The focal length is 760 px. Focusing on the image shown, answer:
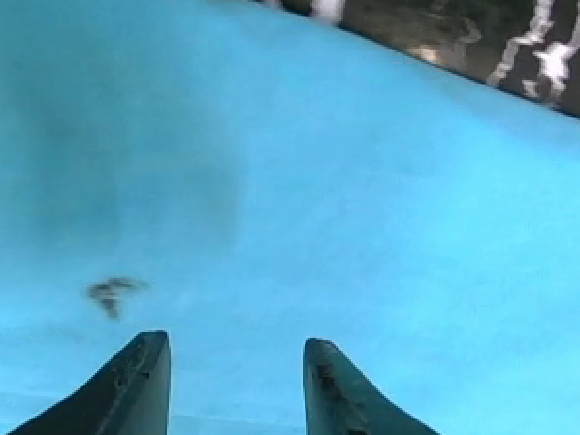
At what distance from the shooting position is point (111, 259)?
17.0 cm

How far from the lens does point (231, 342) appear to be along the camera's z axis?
0.192 meters

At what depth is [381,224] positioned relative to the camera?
19.2 cm

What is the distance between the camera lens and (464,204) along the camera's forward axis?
0.199 meters

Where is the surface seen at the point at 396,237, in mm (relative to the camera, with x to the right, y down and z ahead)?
(27, 5, 196)

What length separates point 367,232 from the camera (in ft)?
0.630

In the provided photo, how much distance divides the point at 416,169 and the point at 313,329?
49 mm

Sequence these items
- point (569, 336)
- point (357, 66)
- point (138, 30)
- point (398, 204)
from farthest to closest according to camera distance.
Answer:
point (569, 336)
point (398, 204)
point (357, 66)
point (138, 30)

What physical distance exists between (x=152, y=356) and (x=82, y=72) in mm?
60

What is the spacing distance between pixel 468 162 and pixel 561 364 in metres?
0.087

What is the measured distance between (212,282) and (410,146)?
0.058 m

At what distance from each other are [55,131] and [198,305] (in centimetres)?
5.6

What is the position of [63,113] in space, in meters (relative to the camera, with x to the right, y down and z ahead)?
(-0.046, -0.021, 0.152)

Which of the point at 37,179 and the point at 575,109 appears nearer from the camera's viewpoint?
the point at 37,179

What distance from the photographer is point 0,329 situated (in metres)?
0.167

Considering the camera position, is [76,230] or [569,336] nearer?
[76,230]

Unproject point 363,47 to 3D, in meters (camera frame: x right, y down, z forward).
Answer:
(0.016, -0.037, 0.170)

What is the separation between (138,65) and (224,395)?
0.092 meters

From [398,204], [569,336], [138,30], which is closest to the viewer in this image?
[138,30]

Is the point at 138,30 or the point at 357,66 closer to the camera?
the point at 138,30

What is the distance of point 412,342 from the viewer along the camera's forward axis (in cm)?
21.4

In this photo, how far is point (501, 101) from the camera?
19.0 centimetres

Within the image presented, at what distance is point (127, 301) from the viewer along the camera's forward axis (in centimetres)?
17.6
